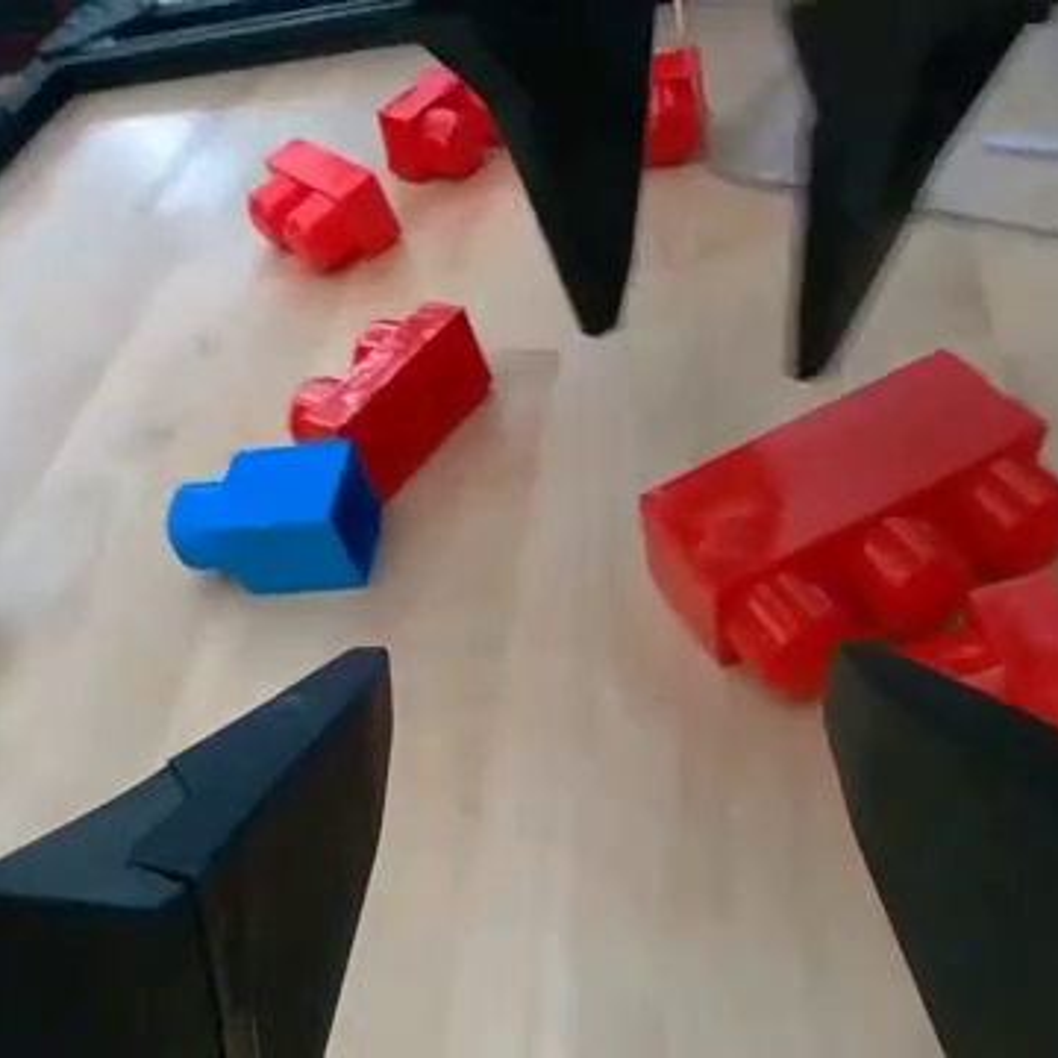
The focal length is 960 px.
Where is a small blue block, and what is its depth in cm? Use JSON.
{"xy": [280, 527], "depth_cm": 26.5}
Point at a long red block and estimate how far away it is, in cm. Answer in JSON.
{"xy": [827, 539], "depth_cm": 22.4}
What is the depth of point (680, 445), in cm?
29.6
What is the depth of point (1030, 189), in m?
0.34
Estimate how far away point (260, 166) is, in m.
0.48
